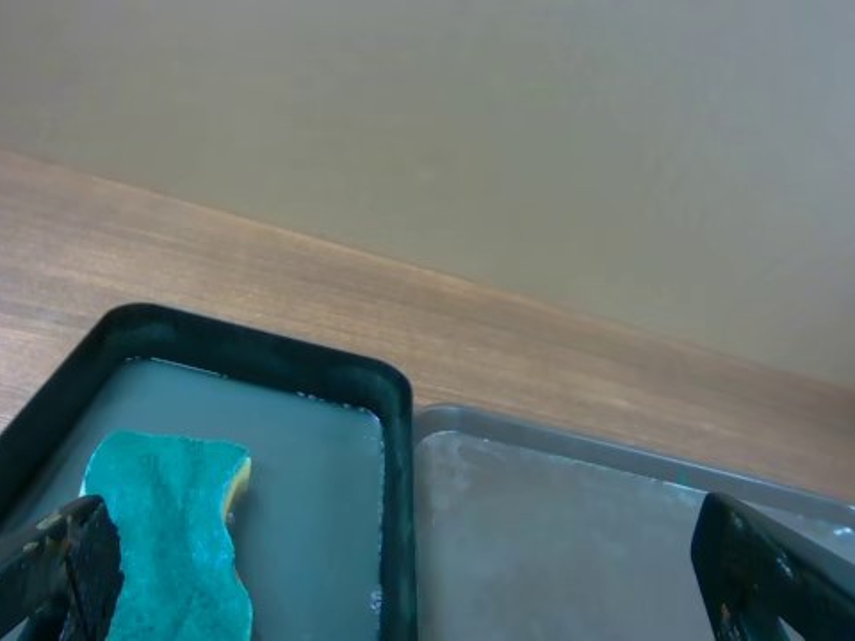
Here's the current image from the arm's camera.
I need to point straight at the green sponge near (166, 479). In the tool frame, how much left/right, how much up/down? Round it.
4 in left, 4 in down

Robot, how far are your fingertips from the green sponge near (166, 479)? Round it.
Roughly 8 in

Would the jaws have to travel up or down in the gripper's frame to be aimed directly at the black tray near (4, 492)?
Down

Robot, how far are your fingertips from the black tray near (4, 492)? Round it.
Roughly 9 in

